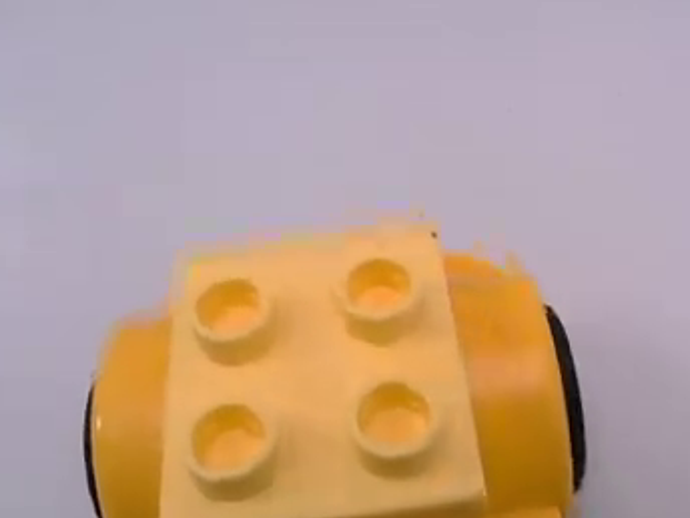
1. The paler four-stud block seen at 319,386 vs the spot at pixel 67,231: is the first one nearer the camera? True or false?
true
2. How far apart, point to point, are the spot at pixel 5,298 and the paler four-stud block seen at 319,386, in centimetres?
9.3 cm
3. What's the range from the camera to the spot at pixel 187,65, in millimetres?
192 mm
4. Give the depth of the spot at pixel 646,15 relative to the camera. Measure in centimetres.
17.8 cm
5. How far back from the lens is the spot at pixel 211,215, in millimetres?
158 mm
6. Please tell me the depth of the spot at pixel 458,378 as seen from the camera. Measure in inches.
3.2 in
